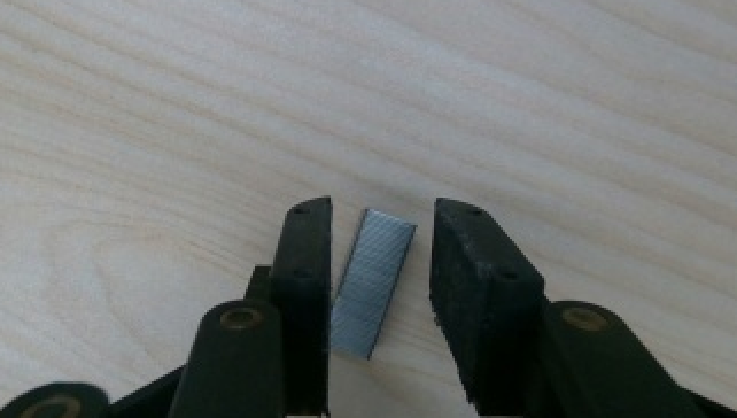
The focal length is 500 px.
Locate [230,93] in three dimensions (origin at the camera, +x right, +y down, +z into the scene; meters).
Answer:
(-0.035, -0.029, 0.125)

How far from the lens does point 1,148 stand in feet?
0.392

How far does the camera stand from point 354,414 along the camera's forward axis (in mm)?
126

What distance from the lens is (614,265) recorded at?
133mm

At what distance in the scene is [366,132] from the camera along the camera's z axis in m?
0.128

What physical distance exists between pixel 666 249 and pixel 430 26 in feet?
0.278

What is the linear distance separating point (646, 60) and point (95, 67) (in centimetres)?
14.3

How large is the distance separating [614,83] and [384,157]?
0.064 metres

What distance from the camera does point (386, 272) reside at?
0.338 feet

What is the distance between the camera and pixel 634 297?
134mm

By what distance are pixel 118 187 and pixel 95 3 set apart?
4.7 centimetres

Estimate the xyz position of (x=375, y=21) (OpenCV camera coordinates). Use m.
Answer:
(0.002, -0.048, 0.129)

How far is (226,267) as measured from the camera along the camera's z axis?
124mm

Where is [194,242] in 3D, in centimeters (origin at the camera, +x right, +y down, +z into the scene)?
(-4.4, 0.8, 12.3)

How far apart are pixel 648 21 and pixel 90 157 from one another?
0.149m

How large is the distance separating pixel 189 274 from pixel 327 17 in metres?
0.074

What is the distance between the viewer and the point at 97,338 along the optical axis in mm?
121

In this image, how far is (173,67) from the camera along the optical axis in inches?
4.87
